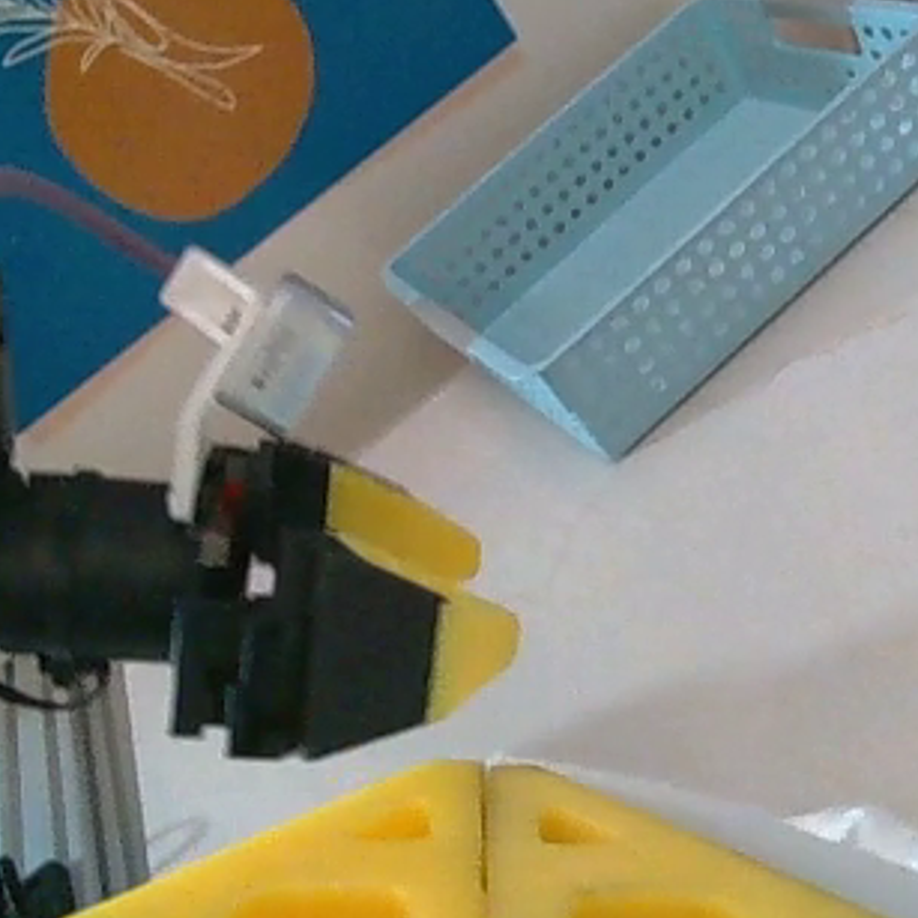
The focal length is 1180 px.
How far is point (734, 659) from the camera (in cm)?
49.8
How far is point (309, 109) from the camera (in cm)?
72.5
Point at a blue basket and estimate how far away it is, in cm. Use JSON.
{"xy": [632, 228], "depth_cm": 76.2}
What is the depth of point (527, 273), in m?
0.78
